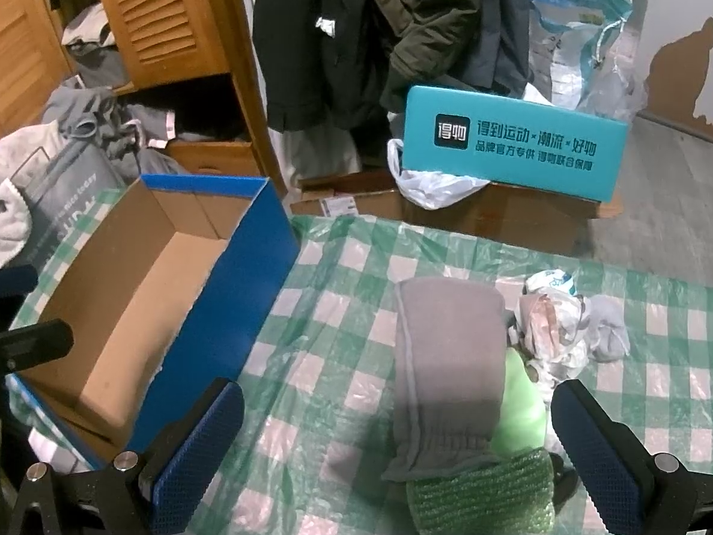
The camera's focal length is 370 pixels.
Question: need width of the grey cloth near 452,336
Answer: 9.0 cm.

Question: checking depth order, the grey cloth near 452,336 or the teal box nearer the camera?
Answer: The grey cloth.

